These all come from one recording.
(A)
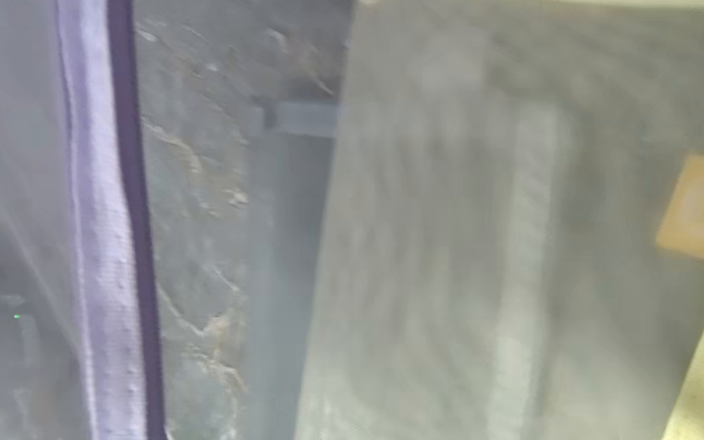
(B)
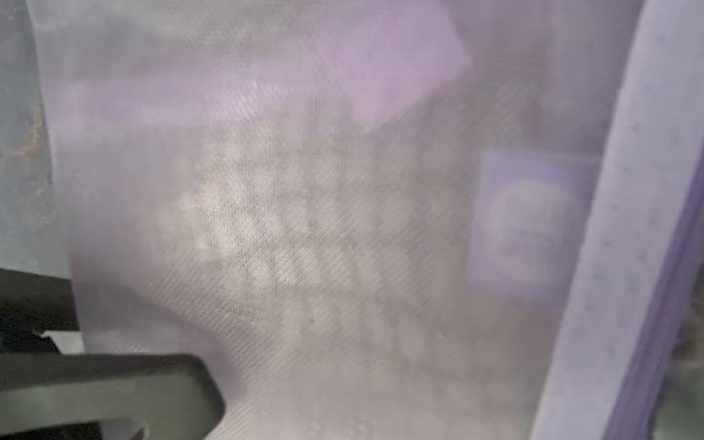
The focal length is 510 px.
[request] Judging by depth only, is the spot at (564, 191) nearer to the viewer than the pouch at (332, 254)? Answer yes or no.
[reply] Yes
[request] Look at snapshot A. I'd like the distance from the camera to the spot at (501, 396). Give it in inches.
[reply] 5.8
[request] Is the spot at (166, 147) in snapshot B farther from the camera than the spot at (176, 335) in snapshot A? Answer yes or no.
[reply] No
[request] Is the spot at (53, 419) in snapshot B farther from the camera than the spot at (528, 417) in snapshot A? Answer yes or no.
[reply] No
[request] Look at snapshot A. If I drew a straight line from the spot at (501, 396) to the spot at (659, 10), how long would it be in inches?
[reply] 3.9
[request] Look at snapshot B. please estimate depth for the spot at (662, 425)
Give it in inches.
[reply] 3.1
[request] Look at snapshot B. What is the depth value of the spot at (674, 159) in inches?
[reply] 2.8
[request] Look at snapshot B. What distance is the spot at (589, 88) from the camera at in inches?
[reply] 3.0
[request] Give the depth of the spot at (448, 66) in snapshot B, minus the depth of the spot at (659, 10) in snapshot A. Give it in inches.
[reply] -1.5
